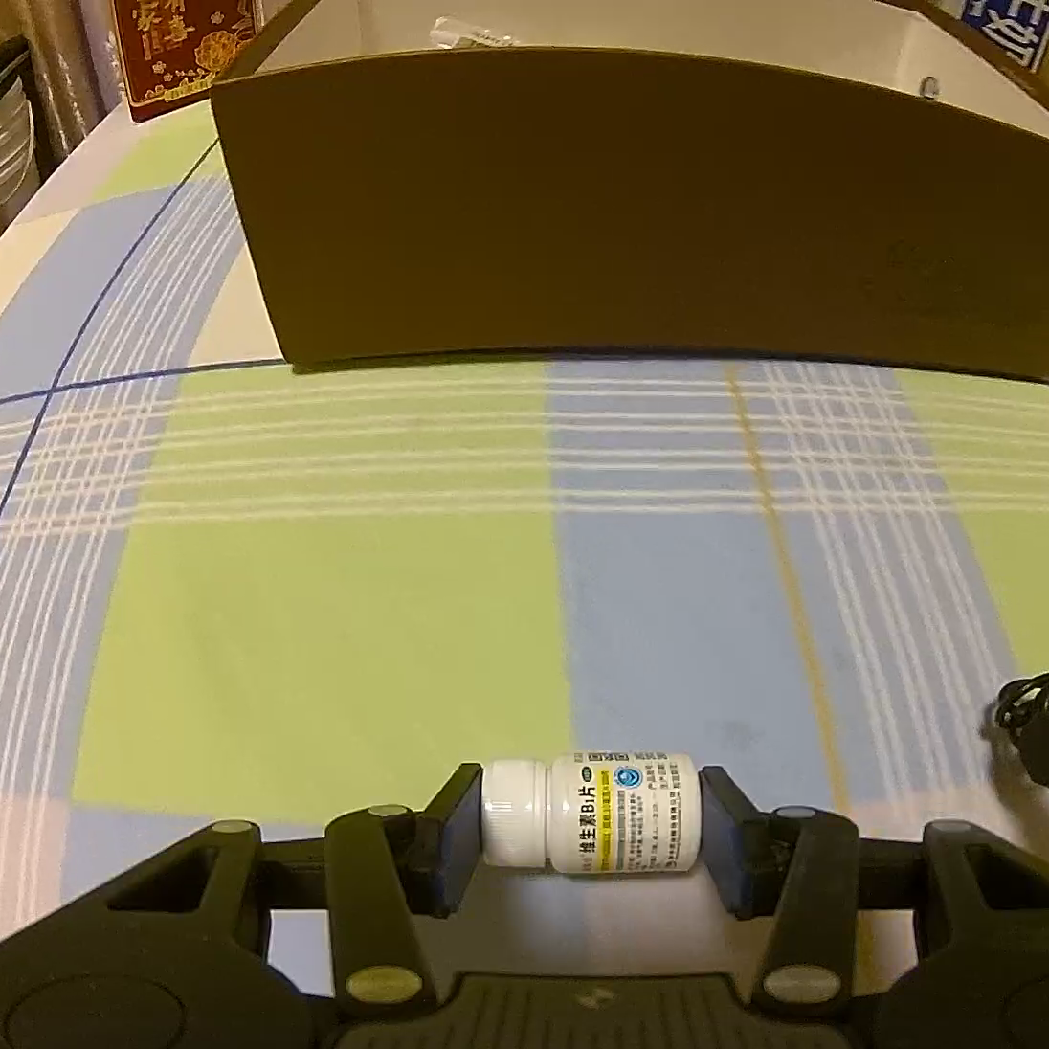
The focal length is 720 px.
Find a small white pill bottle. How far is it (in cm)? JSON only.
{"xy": [583, 810], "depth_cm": 14.1}
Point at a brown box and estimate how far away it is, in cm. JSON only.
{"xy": [689, 179], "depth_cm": 18.7}
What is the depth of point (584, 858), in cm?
14.3
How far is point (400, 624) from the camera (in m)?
0.196
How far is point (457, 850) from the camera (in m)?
0.117
